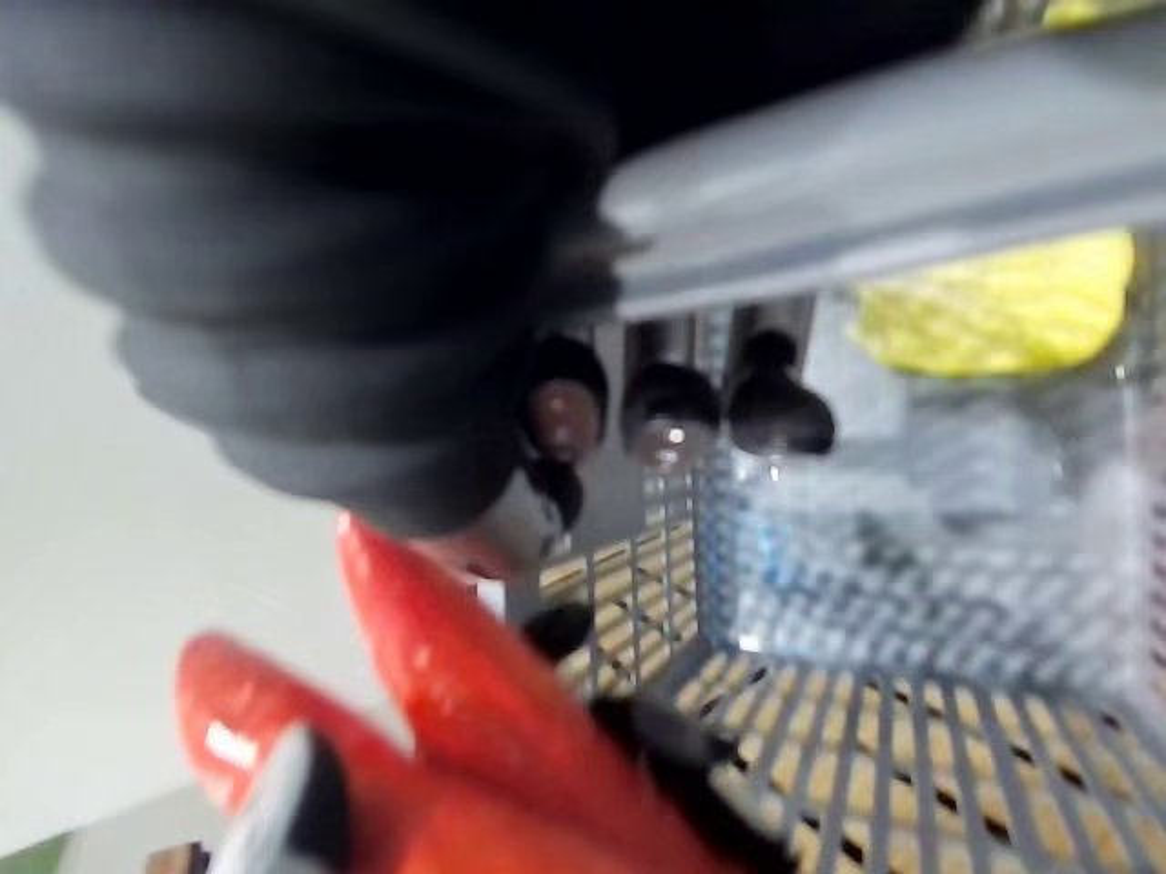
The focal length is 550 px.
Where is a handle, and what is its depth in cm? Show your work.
Pixel: (877, 164)
Opposite edges: (876, 76), (911, 264)
Size in the image = sqrt((911 - 876)^2 + (264 - 76)^2) = 191 px
Physical size: about 1.7 cm
Depth = focal length * physical size / size in the image = 550 * 1.7 / 191 = 4.9 cm
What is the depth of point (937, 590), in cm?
28.1
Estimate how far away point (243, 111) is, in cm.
3.9
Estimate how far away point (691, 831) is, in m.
0.120
